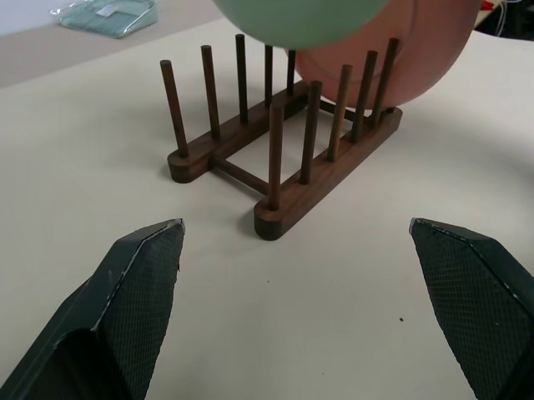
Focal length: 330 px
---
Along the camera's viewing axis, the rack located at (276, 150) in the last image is 19.5 centimeters out.
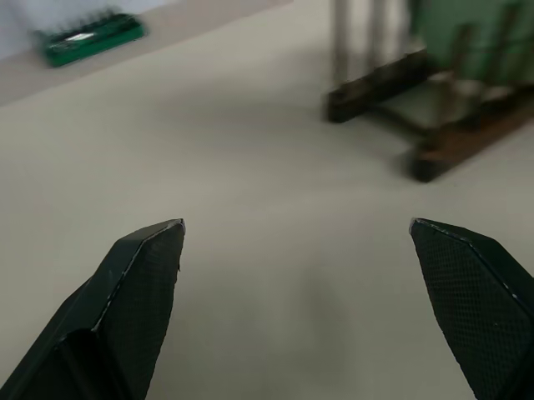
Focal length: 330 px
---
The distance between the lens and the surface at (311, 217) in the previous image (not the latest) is 24.9 centimeters.
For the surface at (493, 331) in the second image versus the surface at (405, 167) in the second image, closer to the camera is the surface at (493, 331) in the second image.
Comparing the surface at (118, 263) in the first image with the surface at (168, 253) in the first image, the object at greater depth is the surface at (168, 253) in the first image.
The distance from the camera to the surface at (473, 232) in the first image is 8.2 centimeters.
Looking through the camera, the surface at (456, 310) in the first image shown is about 8.0 centimeters away.
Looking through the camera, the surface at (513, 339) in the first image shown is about 6.1 centimeters away.
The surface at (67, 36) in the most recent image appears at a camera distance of 49.9 centimeters.
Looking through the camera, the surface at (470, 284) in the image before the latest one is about 7.4 centimeters away.
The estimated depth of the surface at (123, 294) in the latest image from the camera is 6.4 centimeters.
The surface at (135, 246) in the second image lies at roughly 7.3 centimeters from the camera.
